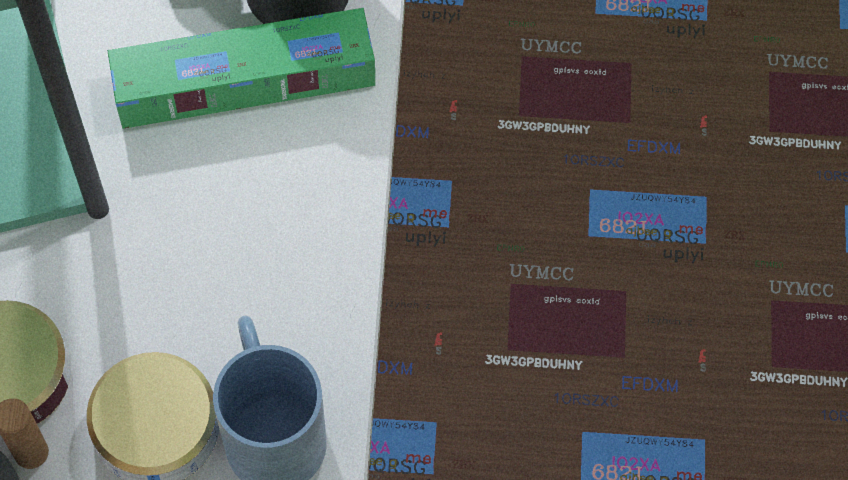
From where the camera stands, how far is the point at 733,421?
2125mm

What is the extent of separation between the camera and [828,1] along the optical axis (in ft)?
7.684

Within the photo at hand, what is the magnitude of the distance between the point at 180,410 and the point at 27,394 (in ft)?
0.332

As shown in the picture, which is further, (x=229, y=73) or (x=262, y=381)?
(x=229, y=73)

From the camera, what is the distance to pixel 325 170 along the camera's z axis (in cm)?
139.5

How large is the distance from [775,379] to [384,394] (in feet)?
1.403

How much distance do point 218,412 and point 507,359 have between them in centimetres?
95.7

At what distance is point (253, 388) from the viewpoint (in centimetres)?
129.4

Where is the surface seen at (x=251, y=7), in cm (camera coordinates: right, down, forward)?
(-12.7, -17.1, 144.0)

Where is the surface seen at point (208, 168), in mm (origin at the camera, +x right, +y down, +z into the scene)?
(-153, -51, 1394)

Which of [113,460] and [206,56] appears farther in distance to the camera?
[206,56]

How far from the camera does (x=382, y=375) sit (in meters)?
2.141

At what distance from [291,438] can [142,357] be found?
0.465ft

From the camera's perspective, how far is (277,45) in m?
1.390

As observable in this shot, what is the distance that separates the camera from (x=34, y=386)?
128.9 cm

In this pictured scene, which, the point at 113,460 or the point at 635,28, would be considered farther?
the point at 635,28

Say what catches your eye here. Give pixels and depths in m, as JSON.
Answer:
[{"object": "box", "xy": [242, 67], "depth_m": 1.383}, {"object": "cylinder", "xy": [22, 434], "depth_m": 1.241}]

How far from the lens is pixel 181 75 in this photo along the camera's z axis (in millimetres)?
1379
